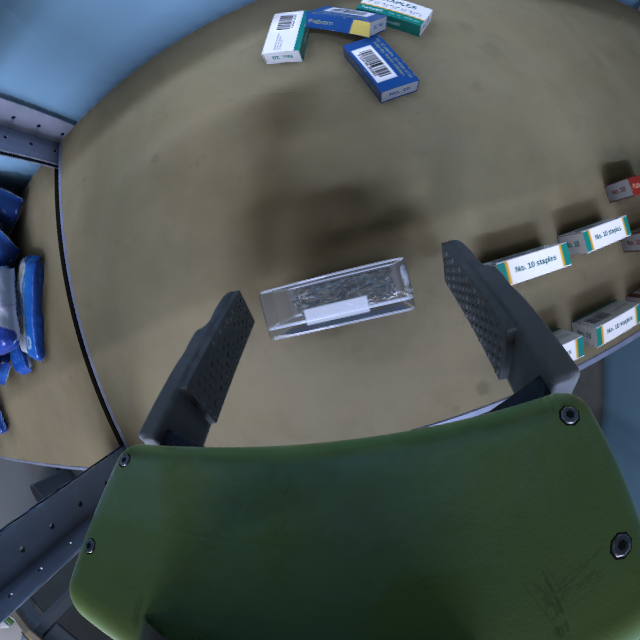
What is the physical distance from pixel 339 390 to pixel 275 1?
339mm

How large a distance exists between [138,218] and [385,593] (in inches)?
10.08

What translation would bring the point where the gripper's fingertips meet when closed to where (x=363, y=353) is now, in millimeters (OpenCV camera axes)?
(16, 39, 33)

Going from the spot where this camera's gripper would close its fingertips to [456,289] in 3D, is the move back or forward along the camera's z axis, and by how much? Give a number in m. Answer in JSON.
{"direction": "back", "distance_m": 0.025}

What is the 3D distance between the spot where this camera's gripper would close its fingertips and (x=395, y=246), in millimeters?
48

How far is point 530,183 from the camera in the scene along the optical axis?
0.469ft

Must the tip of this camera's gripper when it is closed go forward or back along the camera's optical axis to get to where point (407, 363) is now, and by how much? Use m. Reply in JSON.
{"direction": "forward", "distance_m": 0.029}

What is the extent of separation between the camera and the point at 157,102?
0.580 ft

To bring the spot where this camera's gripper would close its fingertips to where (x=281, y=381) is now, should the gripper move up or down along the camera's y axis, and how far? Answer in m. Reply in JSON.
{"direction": "down", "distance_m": 0.059}

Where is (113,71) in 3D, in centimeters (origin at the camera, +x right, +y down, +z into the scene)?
(-21.4, -25.7, 16.5)

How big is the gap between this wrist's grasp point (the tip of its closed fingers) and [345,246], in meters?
0.037

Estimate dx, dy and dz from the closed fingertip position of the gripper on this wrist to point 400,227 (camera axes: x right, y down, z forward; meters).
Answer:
(0.037, -0.037, 0.019)

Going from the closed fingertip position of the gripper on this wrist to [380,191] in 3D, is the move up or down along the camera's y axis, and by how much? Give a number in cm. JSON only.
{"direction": "up", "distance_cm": 6.0}

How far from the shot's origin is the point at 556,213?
142 mm

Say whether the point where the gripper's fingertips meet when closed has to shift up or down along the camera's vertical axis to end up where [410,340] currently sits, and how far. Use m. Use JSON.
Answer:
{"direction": "down", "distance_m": 0.030}

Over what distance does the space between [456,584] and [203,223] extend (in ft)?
0.700

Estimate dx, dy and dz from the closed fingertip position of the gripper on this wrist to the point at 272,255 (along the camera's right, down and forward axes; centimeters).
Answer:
(-4.1, -2.3, 3.4)

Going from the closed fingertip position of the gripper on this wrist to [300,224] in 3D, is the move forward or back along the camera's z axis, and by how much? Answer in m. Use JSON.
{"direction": "forward", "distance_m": 0.028}

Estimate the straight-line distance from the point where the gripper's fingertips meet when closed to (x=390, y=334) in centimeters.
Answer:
5.1

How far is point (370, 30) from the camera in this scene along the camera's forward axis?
12.4 centimetres
